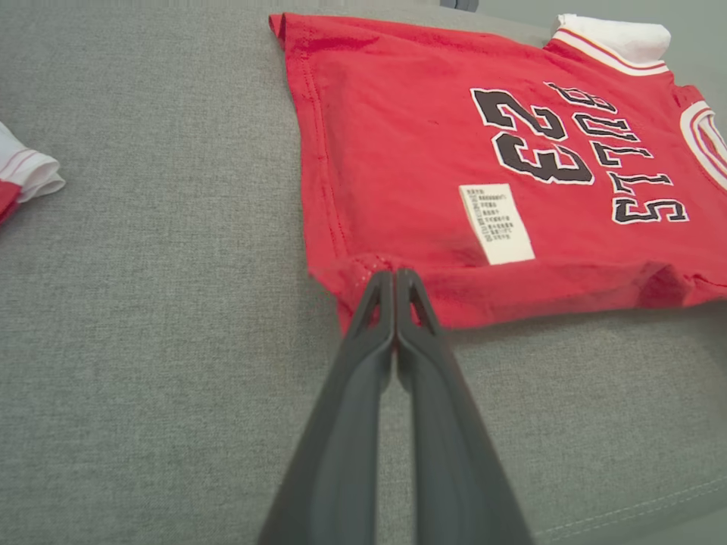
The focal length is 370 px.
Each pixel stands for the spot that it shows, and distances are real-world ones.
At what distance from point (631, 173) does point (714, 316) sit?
4.78 inches

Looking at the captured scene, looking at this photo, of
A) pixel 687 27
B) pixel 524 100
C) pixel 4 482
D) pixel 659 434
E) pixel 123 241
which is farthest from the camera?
pixel 687 27

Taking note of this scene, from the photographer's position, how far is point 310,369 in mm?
180

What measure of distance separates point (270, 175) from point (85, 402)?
142 millimetres

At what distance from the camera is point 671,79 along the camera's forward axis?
0.373 meters

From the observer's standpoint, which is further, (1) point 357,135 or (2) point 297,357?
(1) point 357,135

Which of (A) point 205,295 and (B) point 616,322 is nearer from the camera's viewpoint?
(A) point 205,295

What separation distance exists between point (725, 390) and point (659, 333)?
0.063 m

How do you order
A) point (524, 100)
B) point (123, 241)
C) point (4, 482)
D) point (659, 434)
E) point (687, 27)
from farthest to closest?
point (687, 27), point (524, 100), point (659, 434), point (123, 241), point (4, 482)

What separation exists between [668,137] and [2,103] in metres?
0.506

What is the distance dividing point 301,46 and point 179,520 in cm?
28.3

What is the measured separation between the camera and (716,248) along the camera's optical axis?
25.8 cm

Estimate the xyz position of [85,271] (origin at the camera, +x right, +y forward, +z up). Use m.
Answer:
(-0.132, 0.177, 0.001)

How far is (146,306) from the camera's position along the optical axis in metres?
0.176

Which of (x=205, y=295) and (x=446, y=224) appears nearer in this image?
(x=205, y=295)

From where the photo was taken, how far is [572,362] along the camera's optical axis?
20.9 cm

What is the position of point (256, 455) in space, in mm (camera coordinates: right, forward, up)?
(-47, 165, -80)

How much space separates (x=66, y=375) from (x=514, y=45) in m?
0.407

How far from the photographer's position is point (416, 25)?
12.12 inches

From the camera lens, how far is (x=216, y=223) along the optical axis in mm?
199

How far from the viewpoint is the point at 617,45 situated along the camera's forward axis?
0.355 m

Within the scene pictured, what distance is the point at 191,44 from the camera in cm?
26.1

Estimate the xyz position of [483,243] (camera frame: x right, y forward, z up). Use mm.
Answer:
(70, 213, 17)
